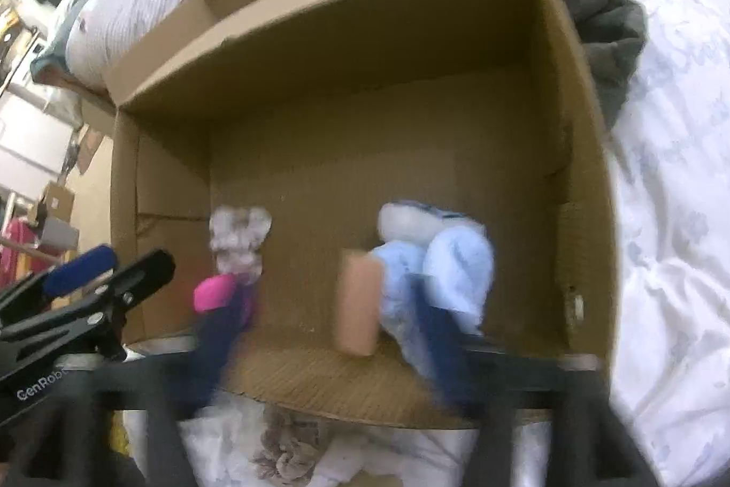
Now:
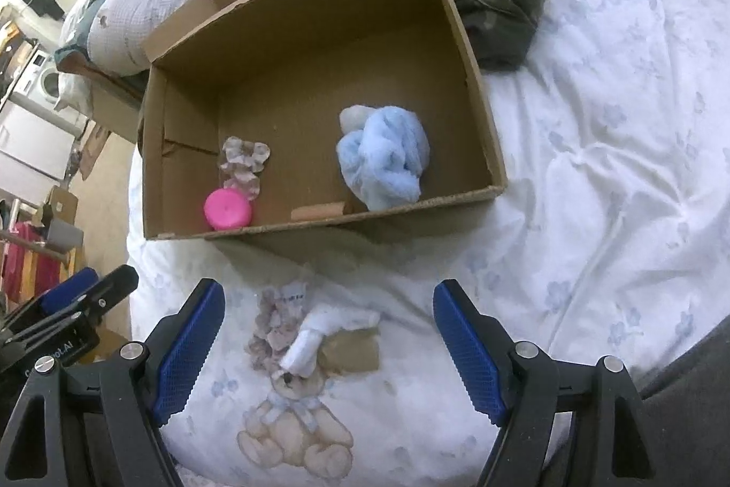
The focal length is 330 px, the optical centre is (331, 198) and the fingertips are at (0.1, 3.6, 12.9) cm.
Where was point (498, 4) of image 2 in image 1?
[598, 65]
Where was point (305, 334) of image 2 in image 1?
[320, 481]
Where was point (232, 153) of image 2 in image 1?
[222, 231]
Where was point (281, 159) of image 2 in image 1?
[288, 236]
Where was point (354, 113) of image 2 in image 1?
[402, 219]
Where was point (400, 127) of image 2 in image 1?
[472, 264]
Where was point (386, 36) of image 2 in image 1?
[441, 84]
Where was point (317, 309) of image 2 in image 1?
[335, 453]
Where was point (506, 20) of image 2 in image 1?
[603, 86]
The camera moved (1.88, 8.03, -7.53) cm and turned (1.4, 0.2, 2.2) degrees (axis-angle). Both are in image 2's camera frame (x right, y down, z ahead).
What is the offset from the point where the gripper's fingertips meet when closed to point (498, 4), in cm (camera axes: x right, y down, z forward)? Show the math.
Same point in image 1: (598, 65)
Lens distortion: too large to triangulate
Depth ≈ 22.3 cm
Right of the camera ≈ 14.5 cm
Down from the camera ≈ -16.8 cm
Offset = (right, down, depth) − fingertips = (14.5, -16.8, 22.3) − (0.1, 3.6, 12.9) = (14.4, -20.4, 9.4) cm
Would the fingertips close on that exact spot? no
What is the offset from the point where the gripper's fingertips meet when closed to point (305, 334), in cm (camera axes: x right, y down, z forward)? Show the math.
Same point in image 1: (320, 481)
Lens distortion: too large to triangulate
Depth ≈ 21.7 cm
Right of the camera ≈ -1.8 cm
Down from the camera ≈ 9.6 cm
Offset = (right, down, depth) − fingertips = (-1.8, 9.6, 21.7) − (0.1, 3.6, 12.9) = (-1.9, 6.0, 8.8) cm
Would the fingertips close on that exact spot? no
